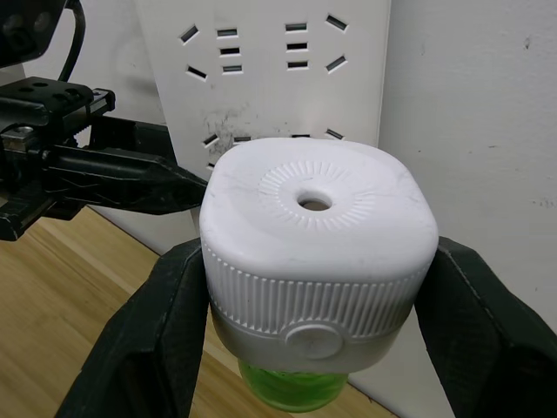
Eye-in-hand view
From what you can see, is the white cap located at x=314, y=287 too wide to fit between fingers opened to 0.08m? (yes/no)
no

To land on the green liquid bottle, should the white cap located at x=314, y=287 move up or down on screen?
down

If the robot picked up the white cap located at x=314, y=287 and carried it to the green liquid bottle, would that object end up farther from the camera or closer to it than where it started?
farther

